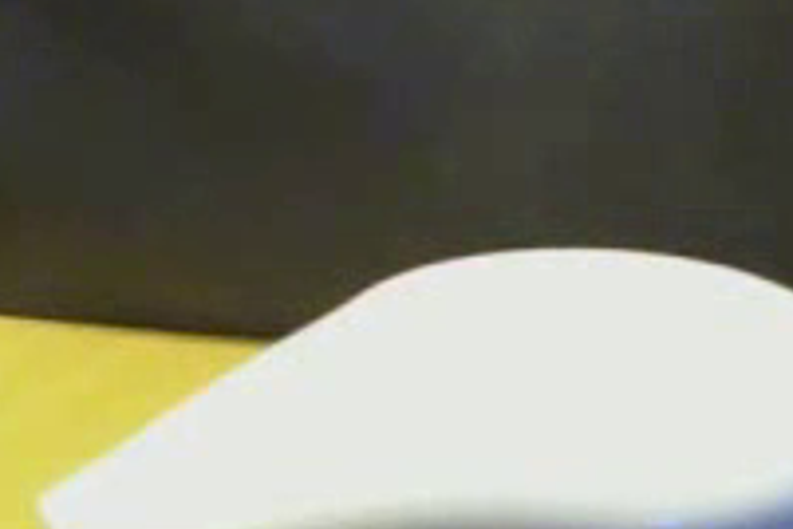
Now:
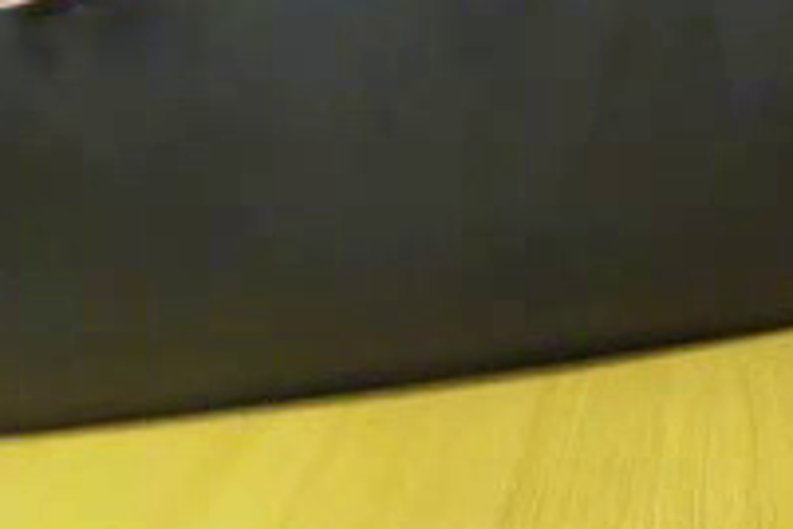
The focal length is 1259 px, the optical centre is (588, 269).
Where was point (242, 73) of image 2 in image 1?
[527, 6]
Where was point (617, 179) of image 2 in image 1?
out of view
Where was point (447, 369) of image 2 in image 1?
hidden
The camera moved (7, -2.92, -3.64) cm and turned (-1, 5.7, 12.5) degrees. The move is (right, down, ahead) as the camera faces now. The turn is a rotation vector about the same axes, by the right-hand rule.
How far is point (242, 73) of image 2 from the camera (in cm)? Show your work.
Match in image 1: (527, 6)
Lens distortion: too large to triangulate
Depth ≈ 74.9 cm
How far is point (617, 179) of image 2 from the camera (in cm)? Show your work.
Match in image 1: out of view, so can't triangulate
Depth ≈ 77.3 cm
